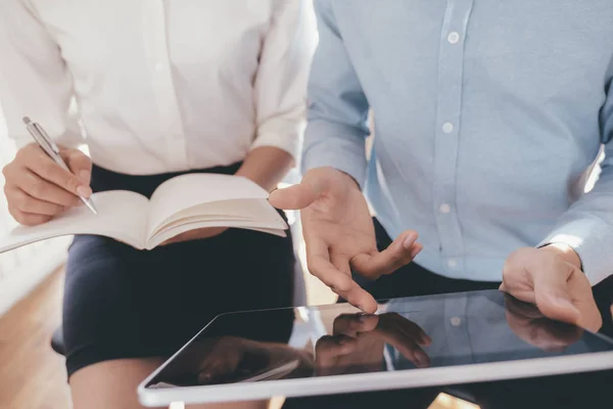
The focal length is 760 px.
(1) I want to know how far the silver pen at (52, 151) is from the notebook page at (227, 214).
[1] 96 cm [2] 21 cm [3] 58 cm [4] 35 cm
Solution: 2
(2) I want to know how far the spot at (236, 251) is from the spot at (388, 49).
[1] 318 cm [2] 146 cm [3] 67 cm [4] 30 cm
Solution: 4
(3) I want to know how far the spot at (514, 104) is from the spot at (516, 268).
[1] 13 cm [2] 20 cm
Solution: 2
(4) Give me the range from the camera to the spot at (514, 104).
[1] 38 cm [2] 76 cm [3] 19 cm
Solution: 2
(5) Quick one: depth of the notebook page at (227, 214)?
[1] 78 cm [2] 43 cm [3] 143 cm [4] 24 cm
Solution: 1
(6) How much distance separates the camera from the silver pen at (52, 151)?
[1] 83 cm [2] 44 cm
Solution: 1
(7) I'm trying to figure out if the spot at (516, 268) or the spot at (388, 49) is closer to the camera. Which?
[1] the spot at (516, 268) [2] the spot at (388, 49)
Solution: 1
